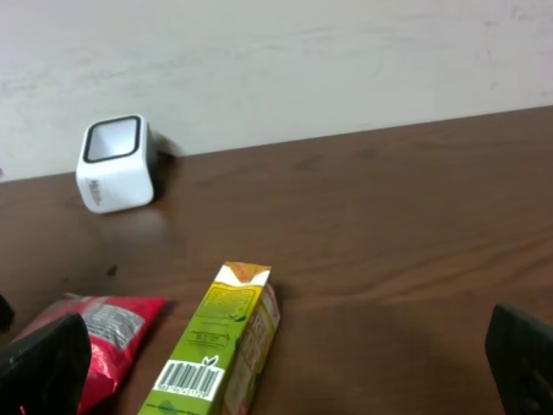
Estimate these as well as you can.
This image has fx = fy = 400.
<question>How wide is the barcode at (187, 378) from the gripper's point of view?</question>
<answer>The barcode at (187, 378) is roughly 1.8cm across.</answer>
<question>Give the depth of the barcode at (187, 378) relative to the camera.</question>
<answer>From the lens, the barcode at (187, 378) is about 21.8cm away.</answer>
